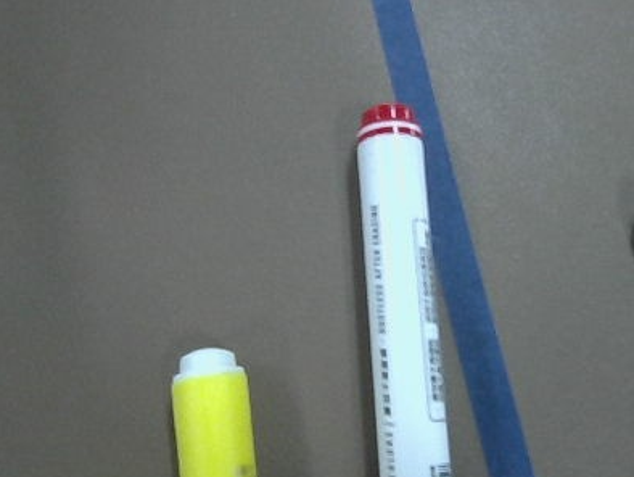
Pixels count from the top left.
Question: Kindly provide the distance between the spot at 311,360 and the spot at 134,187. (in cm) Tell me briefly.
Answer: 6.1 cm or so.

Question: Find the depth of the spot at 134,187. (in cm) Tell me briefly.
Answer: Close to 18.7 cm.

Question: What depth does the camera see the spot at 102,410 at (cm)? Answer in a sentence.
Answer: It's about 17.2 cm away.

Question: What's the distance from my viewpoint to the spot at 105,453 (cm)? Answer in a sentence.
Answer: I'd estimate 17.0 cm.

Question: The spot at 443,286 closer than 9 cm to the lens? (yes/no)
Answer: No

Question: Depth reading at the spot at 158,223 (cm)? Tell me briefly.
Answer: 18.4 cm.

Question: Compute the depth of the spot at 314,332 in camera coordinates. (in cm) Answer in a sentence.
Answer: It's about 17.6 cm away.

